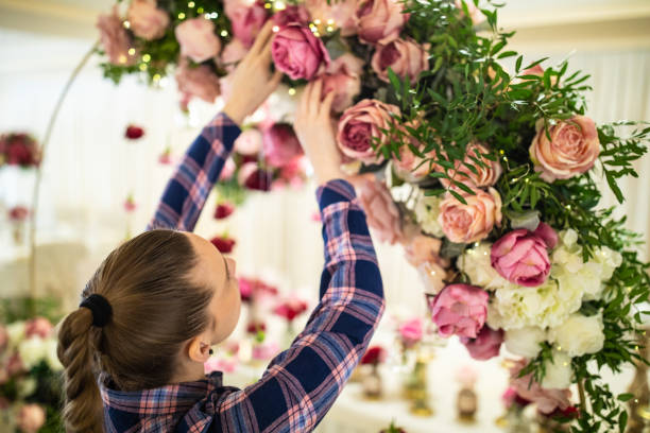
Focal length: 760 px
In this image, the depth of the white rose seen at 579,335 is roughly 4.1 feet.
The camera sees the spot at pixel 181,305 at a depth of 3.9 feet.
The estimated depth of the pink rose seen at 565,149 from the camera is 3.9 feet.
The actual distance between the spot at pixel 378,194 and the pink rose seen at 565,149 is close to 1.2 feet.
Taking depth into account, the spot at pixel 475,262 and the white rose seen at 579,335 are 0.7 feet apart.
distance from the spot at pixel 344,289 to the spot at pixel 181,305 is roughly 0.9 feet
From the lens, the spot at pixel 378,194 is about 4.6 feet away.
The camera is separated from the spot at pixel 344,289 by 4.2 feet.
